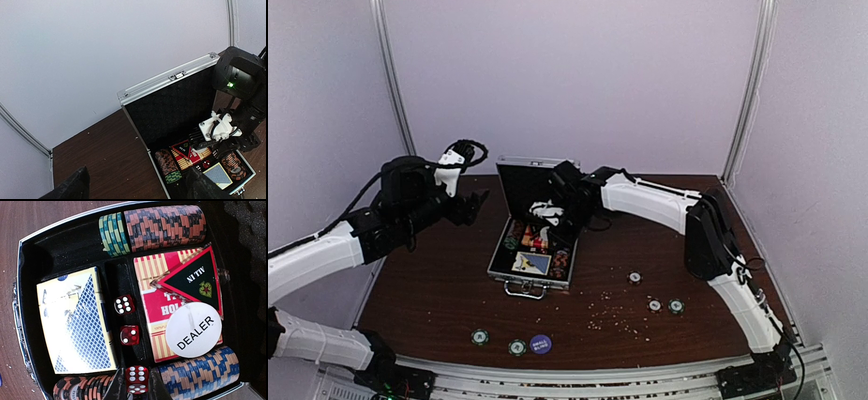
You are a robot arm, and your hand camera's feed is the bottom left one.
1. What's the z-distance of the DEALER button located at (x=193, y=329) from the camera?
0.101 meters.
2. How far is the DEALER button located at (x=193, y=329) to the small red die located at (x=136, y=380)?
0.056 meters.
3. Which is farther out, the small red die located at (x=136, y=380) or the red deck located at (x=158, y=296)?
The red deck.
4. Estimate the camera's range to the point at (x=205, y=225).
0.100 meters.
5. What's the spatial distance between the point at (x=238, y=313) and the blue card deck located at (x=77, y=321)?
0.137 meters.
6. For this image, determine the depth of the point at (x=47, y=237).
0.118 meters.
